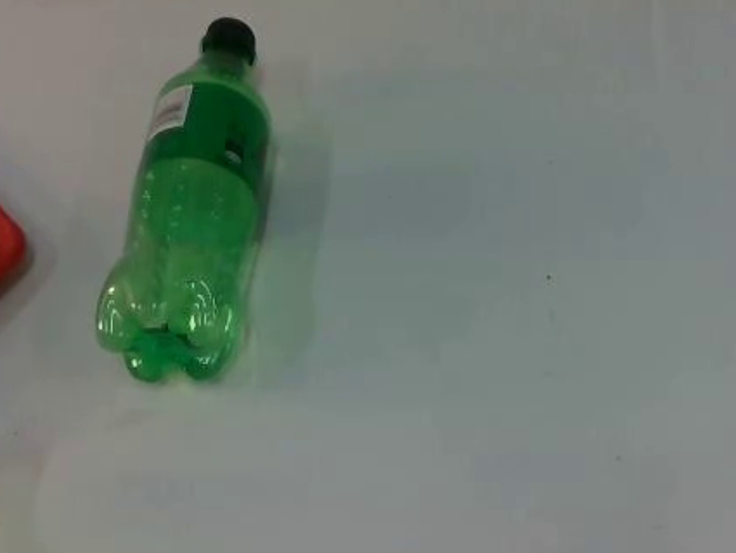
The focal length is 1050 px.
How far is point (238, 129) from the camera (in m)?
0.530
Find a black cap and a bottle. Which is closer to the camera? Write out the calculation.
Black cap: pixel (229, 37), depth ≈ 59.8 cm
Bottle: pixel (172, 307), depth ≈ 46.7 cm
Comparison: 46.7 < 59.8
Closer to the camera: bottle
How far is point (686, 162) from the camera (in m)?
0.580
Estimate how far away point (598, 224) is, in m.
0.551
